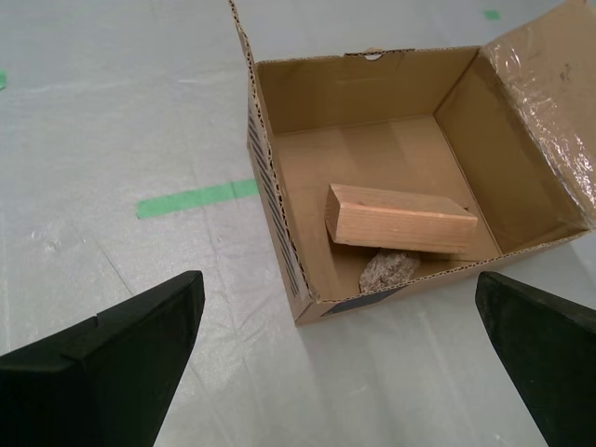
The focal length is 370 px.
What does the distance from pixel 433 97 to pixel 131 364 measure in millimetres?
416

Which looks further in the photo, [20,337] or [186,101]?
[186,101]

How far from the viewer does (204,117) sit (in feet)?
1.309

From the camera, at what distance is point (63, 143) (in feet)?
1.187

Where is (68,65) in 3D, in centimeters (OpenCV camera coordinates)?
(-26.0, -17.8, 39.9)

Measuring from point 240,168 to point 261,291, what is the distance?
132mm

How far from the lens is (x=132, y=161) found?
0.366m

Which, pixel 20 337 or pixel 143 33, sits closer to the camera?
pixel 20 337

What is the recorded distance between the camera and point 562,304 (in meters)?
0.081

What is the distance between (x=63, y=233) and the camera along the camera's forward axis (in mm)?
328

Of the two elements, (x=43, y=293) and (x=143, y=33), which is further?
(x=143, y=33)

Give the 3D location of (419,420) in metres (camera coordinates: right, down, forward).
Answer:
(0.098, 0.165, 0.311)

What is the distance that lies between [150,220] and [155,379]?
0.957ft

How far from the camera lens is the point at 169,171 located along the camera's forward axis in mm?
368

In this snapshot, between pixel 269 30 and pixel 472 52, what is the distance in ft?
0.826

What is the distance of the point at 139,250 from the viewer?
0.333m

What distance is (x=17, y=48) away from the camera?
39.7 cm

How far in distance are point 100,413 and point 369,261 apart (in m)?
0.307

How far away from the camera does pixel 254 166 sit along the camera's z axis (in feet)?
1.237

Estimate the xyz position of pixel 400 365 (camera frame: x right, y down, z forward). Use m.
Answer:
(0.086, 0.124, 0.327)

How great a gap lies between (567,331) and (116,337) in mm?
87
